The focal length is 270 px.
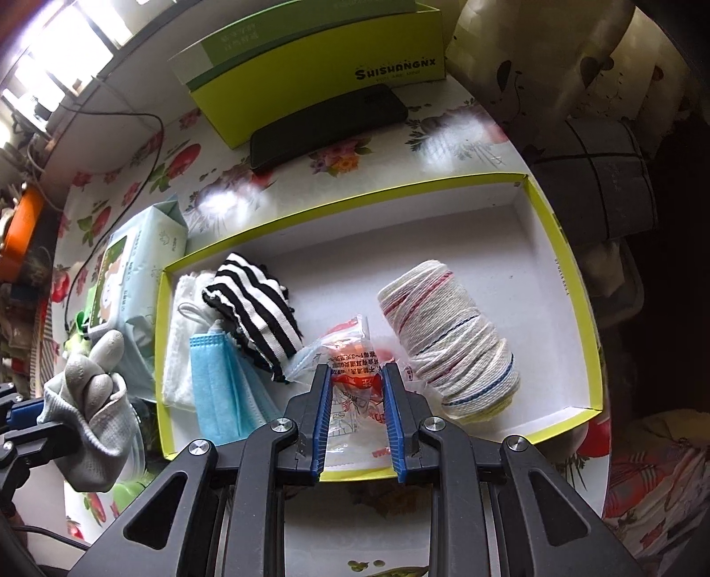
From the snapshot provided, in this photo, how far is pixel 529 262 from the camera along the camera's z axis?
0.15 m

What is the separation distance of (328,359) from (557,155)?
48.4 centimetres

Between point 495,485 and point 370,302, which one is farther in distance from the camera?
point 370,302

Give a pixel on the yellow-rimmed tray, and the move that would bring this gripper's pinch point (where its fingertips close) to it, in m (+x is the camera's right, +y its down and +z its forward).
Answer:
(581,312), offset (0.125, -0.030, -0.016)

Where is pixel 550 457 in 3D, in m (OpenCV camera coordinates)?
(0.124, 0.099, 0.118)

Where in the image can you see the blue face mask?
[221, 386]

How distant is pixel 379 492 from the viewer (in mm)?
139

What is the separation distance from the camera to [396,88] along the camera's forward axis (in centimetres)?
24.0

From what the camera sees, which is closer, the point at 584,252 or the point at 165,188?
the point at 165,188

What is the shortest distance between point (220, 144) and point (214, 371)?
298 mm

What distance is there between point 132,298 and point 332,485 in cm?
19.6

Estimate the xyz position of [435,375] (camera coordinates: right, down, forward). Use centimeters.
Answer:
(3.5, 3.2, 11.0)

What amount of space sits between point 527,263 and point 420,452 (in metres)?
0.14

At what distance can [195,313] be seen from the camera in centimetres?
16.1

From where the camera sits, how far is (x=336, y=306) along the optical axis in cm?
17.4

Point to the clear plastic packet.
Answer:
[355,377]

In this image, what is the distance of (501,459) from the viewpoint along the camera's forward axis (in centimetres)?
6.2

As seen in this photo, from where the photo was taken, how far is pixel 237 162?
256 millimetres

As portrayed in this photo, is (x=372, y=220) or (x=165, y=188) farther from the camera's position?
(x=165, y=188)

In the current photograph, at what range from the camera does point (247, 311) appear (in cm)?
14.5
